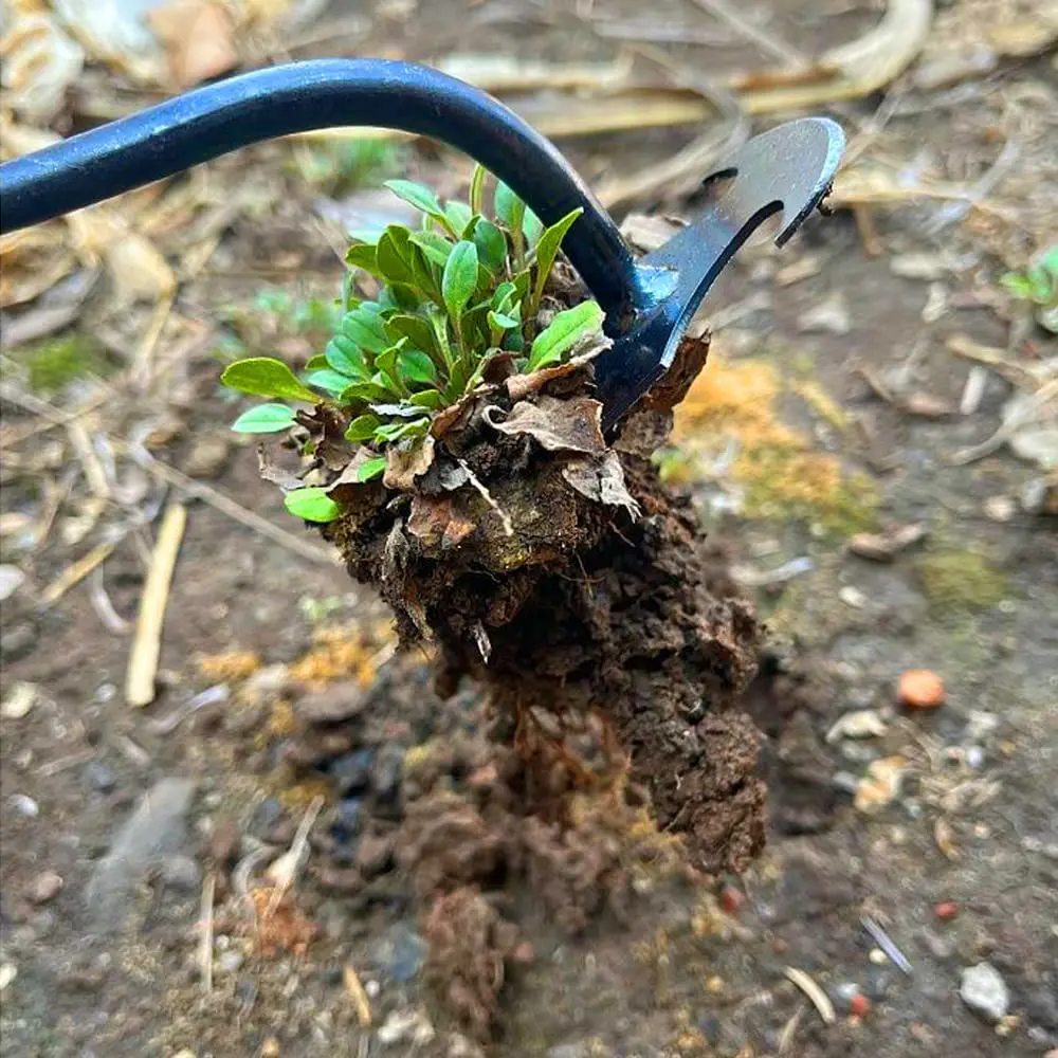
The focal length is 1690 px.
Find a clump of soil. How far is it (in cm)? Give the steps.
Pixel: (555, 656)
Opposite edges: (524, 376), (577, 931)
Apparent size = sqrt((577 - 524)**2 + (931 - 376)**2) = 558 px
Real size ~ 11.0 cm
Depth = focal length * real size / apparent size = 1690 * 11.0 / 558 = 33.3 cm
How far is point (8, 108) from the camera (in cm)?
56.6
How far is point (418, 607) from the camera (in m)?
0.302
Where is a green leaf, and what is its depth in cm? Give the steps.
Pixel: (549, 255)
Opposite edges: (527, 316), (578, 206)
Apparent size = sqrt((578 - 527)**2 + (316 - 206)**2) = 121 px
Real size ~ 2.1 cm
Depth = focal length * real size / apparent size = 1690 * 2.1 / 121 = 29.3 cm
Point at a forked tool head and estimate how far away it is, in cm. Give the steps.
Pixel: (712, 244)
Opposite edges: (600, 395), (824, 117)
Apparent size = sqrt((824 - 600)**2 + (395 - 117)**2) = 357 px
Real size ~ 6.7 cm
Depth = focal length * real size / apparent size = 1690 * 6.7 / 357 = 31.7 cm
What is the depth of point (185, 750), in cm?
41.3
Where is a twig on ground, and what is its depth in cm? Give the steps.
Pixel: (230, 507)
Opposite edges: (115, 445), (338, 564)
Apparent size = sqrt((338 - 115)**2 + (564 - 445)**2) = 253 px
Real size ~ 7.0 cm
Depth = focal length * real size / apparent size = 1690 * 7.0 / 253 = 46.8 cm
